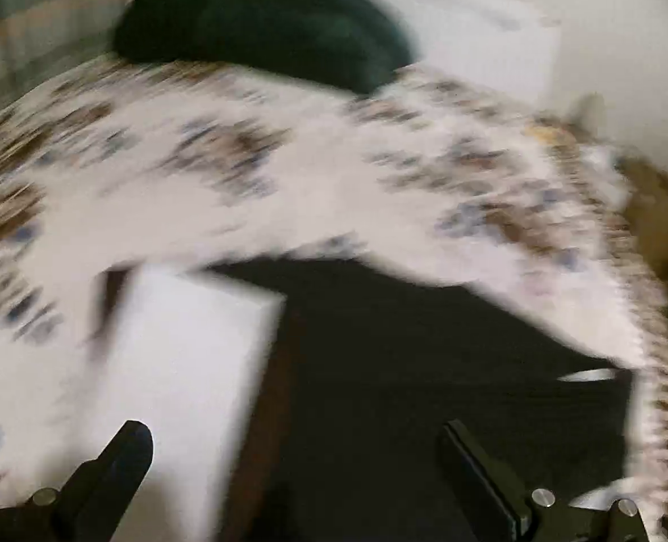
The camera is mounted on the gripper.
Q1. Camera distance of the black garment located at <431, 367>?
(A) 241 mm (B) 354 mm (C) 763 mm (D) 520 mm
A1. (A)

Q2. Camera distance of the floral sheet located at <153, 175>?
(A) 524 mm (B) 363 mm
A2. (B)

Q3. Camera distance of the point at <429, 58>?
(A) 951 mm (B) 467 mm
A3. (A)

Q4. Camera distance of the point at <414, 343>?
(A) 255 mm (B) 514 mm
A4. (A)

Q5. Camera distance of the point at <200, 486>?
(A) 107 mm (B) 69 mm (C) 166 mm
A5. (C)

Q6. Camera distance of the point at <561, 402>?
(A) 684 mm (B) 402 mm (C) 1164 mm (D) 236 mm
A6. (D)

